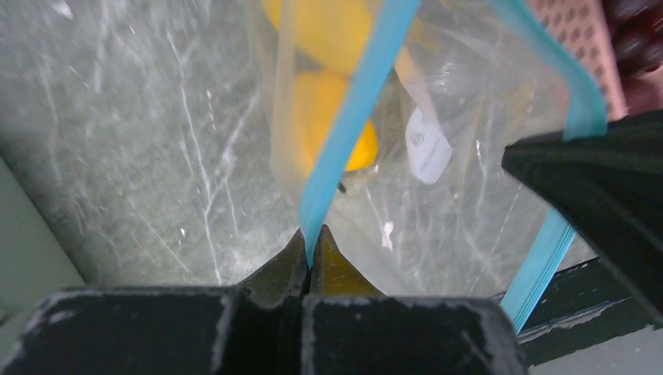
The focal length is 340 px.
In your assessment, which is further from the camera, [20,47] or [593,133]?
[20,47]

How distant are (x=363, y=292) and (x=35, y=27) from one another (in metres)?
0.38

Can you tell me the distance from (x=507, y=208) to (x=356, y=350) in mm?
371

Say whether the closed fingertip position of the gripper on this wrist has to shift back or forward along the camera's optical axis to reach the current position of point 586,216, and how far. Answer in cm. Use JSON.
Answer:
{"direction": "back", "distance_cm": 3.1}

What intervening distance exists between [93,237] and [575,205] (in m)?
0.41

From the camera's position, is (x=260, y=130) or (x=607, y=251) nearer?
(x=607, y=251)

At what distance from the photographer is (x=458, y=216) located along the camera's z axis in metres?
0.35

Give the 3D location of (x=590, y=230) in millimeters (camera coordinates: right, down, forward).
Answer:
(92, 15, 118)

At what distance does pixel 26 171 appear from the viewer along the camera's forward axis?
1.071 ft

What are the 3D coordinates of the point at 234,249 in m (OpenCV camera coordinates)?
(-0.103, 0.064, 0.359)

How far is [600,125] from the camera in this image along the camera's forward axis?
0.11 metres

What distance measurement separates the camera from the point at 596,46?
23.2cm

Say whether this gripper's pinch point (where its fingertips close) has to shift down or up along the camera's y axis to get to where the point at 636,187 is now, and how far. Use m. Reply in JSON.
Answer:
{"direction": "up", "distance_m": 0.018}

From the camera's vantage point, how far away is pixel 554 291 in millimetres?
385

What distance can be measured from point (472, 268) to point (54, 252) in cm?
43.5

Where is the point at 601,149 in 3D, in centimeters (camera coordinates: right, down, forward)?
(8.3, -1.2, 10.2)

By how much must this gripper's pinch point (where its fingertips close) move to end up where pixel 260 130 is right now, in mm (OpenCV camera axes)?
(-60, -73, 173)

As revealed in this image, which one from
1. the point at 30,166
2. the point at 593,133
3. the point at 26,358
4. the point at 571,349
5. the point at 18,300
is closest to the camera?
the point at 26,358

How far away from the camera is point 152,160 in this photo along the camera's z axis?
327 millimetres

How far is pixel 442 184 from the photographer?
1.126ft

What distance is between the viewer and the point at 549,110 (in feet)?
1.06

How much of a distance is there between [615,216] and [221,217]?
0.32m

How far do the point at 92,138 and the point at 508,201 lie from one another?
0.42 metres

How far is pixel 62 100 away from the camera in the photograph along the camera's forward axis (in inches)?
12.13

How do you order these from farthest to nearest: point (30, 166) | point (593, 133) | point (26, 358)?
point (30, 166)
point (593, 133)
point (26, 358)

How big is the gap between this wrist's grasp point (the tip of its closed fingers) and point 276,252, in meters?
0.22
